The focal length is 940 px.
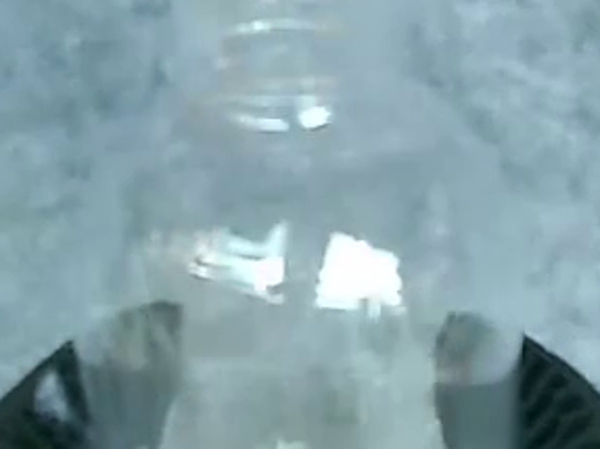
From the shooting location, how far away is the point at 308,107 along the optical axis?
0.356 feet

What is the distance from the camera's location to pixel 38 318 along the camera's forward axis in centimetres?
13.9

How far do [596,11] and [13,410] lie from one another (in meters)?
0.077

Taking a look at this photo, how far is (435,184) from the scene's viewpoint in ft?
0.366

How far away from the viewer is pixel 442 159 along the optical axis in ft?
0.365

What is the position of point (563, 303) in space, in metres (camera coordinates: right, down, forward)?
(0.036, 0.011, 0.129)

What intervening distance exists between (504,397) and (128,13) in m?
0.062

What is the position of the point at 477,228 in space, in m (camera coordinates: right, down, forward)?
(0.022, 0.000, 0.116)

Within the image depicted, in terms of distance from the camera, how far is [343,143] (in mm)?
109

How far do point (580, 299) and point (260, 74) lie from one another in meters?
0.054

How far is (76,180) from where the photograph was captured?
0.125m

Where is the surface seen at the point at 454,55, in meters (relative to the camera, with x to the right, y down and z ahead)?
(0.018, -0.020, 0.110)

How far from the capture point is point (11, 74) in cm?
11.7

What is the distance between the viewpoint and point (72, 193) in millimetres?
126

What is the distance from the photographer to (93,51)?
11.4 cm

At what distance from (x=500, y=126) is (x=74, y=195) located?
57mm

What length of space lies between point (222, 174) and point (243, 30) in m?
0.017
